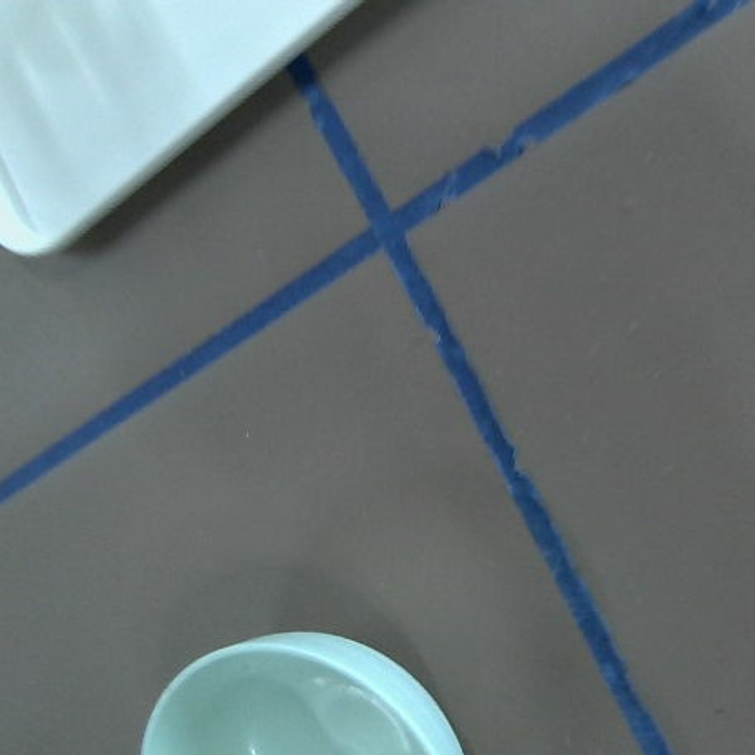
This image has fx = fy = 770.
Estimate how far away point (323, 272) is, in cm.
31.0
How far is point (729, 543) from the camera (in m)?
0.27
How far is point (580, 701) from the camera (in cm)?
28.9
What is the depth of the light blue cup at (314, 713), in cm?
29.7
